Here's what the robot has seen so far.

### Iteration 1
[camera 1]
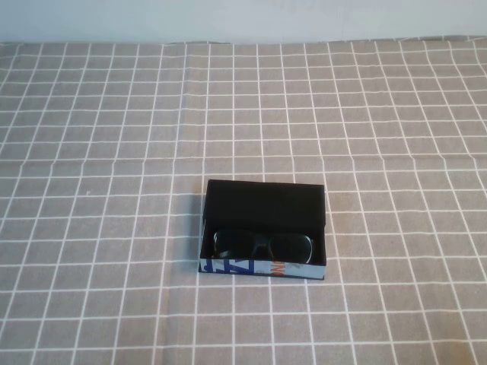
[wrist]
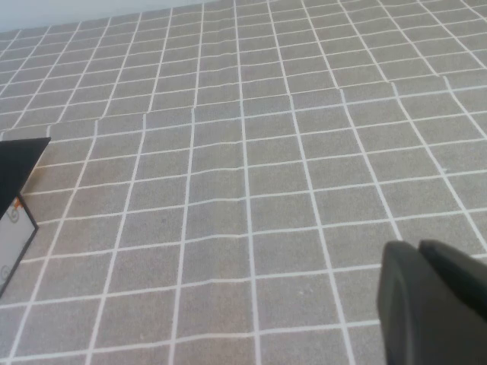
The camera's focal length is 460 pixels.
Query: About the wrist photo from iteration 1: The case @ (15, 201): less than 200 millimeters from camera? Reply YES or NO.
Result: NO
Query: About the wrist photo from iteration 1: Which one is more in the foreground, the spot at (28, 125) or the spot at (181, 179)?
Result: spot at (181, 179)

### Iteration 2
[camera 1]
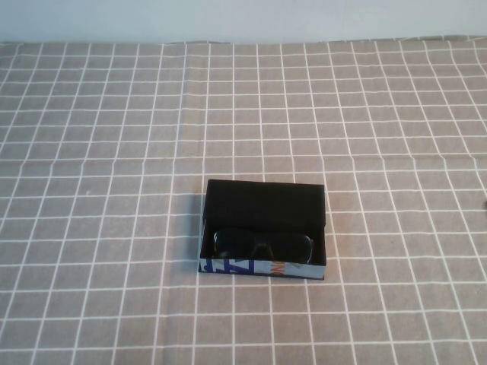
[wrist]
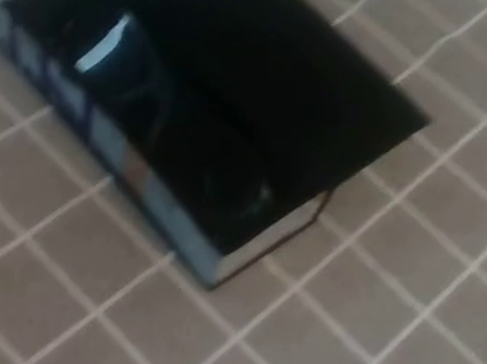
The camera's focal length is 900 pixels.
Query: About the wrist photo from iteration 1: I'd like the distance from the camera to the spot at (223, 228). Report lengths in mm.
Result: 334
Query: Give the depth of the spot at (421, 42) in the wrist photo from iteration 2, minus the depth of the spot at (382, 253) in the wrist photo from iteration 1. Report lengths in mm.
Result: 200
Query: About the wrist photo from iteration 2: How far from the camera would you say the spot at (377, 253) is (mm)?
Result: 426
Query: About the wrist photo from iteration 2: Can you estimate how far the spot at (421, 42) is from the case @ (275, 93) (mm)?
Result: 126
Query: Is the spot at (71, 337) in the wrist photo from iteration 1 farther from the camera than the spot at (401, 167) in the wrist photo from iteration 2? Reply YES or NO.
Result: NO
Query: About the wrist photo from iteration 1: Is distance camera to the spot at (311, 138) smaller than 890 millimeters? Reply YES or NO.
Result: YES
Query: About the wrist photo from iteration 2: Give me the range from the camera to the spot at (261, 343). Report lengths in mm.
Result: 393
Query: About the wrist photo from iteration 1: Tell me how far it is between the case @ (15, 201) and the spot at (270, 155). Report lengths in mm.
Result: 204
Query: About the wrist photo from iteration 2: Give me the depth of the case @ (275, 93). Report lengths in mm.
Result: 414
